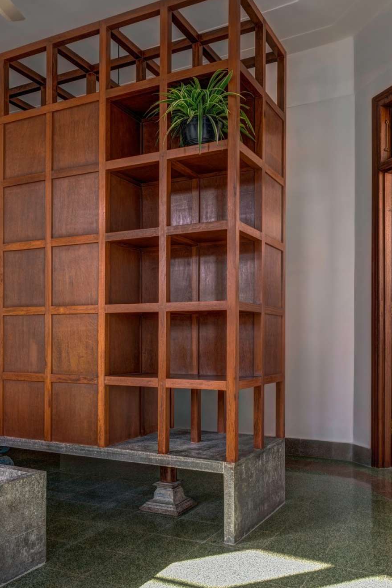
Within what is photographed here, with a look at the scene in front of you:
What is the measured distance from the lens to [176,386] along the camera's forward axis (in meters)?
3.02

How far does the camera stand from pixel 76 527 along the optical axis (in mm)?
3010

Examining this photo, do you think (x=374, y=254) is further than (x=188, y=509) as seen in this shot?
Yes

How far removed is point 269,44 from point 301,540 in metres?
3.01

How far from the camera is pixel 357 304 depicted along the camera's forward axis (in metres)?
4.69

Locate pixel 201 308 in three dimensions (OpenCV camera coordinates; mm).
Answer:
(32, 83, 2979)

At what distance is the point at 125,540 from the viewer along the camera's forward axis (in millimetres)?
2823

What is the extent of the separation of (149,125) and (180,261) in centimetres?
94

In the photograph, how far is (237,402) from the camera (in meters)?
2.90

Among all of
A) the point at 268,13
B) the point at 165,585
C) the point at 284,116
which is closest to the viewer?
the point at 165,585

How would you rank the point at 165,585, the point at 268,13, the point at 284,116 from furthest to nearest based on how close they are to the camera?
the point at 268,13 > the point at 284,116 > the point at 165,585

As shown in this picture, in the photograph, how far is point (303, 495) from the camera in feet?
11.9

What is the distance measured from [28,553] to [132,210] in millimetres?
2183

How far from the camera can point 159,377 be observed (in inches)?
121

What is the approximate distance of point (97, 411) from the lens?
3267 mm

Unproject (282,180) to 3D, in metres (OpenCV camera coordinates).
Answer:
(0.57, -0.75, 3.67)

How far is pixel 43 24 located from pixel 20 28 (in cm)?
23

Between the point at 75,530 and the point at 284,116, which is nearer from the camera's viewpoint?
the point at 75,530

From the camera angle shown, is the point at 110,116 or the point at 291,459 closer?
the point at 110,116

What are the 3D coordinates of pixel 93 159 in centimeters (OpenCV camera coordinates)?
(-63, -82, 342)

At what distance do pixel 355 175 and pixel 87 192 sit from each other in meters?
2.50

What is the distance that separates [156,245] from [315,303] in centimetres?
185

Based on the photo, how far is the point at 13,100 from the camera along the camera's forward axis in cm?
474
